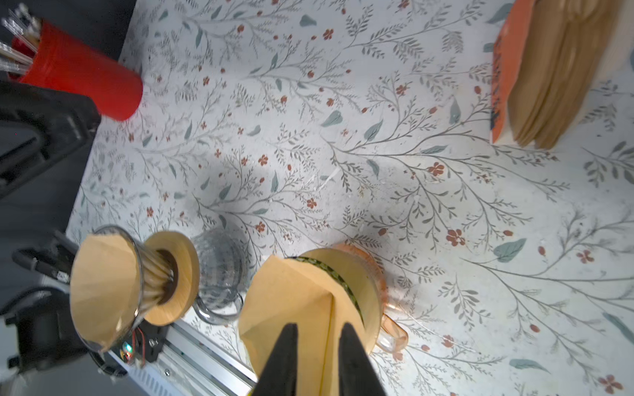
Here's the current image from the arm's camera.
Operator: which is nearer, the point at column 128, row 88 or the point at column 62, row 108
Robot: The point at column 62, row 108
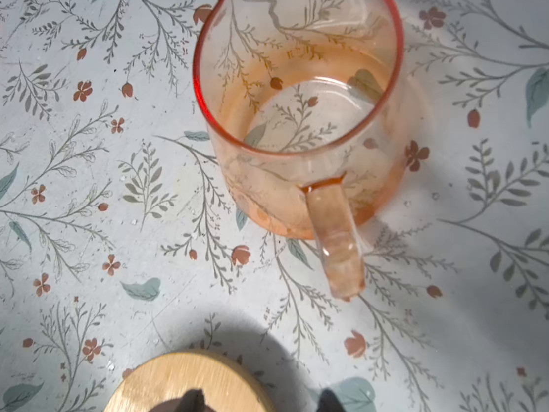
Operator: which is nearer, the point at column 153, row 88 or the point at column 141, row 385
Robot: The point at column 141, row 385
